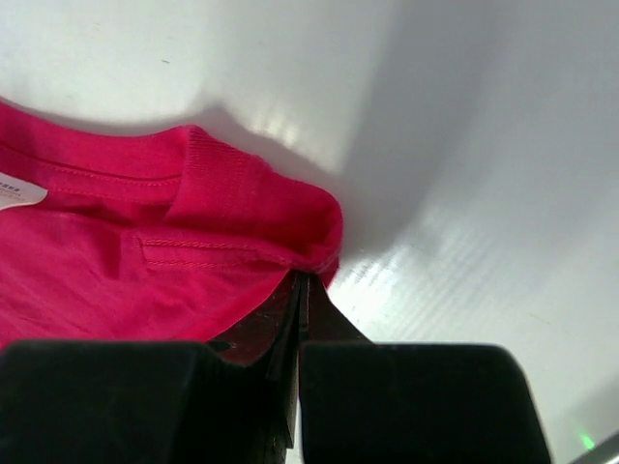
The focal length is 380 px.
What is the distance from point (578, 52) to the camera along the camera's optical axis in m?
0.10

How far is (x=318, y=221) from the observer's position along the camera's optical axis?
13.7 cm

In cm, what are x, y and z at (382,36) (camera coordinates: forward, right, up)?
(10.9, 1.9, 5.6)

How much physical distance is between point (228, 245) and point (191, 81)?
0.06 metres

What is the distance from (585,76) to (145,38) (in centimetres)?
13.1

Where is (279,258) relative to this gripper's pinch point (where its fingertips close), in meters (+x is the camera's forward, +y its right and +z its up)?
(-0.009, -0.009, 0.008)

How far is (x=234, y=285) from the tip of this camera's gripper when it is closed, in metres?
0.03

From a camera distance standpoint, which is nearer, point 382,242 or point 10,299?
point 382,242

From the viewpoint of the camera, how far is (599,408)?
0.16m

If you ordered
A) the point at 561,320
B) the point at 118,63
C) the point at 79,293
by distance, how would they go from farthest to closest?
the point at 79,293 > the point at 561,320 > the point at 118,63

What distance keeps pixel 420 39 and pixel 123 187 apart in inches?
4.49

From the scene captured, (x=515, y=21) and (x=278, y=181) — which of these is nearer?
(x=515, y=21)

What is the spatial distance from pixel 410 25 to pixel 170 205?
0.334 ft

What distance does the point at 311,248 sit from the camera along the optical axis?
0.14 metres

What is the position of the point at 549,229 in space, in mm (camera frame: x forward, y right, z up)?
(128, 79, 0)

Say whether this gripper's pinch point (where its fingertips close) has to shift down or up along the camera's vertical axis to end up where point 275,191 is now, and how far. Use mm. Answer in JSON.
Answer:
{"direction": "up", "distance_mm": 32}

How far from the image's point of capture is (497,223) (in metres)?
0.13

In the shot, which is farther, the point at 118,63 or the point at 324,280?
the point at 324,280

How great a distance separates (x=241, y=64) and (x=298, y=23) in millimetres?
22

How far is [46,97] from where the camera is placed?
0.439 ft

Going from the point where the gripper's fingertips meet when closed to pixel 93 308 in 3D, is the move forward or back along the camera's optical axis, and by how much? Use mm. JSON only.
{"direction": "forward", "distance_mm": 25}

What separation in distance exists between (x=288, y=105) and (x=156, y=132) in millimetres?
49

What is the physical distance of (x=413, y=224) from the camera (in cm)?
13.5

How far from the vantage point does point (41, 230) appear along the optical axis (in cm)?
15.5

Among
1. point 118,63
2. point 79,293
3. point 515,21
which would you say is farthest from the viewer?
point 79,293

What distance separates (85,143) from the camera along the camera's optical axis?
0.14 metres

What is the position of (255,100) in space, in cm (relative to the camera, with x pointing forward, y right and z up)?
(12.3, -2.0, 4.2)
